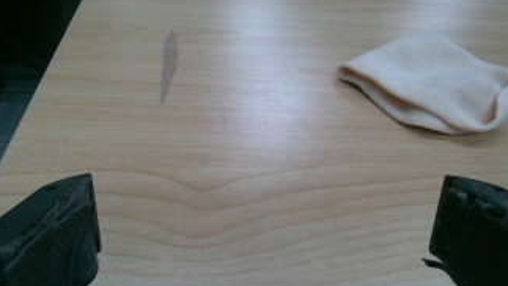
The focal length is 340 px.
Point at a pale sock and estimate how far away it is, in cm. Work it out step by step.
Position in the image: (436, 80)
Edges: (368, 52), (505, 121)
Size in pixels = sqrt((505 - 368)^2 + (121 - 52)^2) = 153 px
True size ≈ 9.0 cm
Depth = focal length * true size / size in pixels = 340 * 9.0 / 153 = 20.0 cm
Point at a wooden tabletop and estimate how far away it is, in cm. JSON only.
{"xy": [242, 212], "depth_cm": 14.7}
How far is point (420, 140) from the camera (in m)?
0.193
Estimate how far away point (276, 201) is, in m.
0.153
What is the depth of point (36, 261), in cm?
6.4
